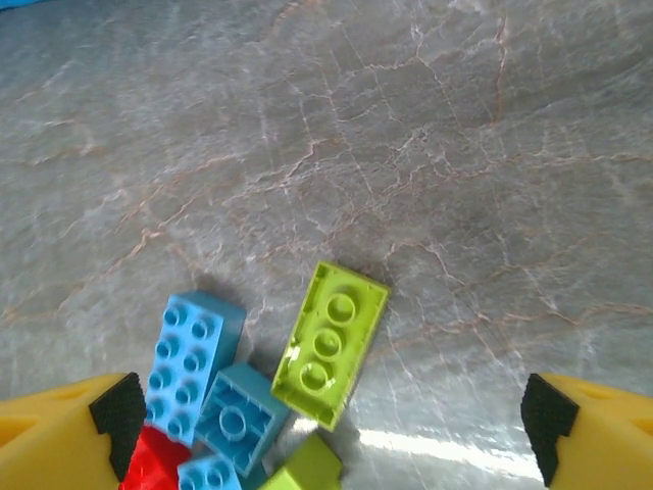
The lateral shift required before the jaws line up with the lime green brick near (343, 303) is 5 mm right.
The gripper's remaining advance to be level with the lime green brick near (343, 303) is 72 mm.
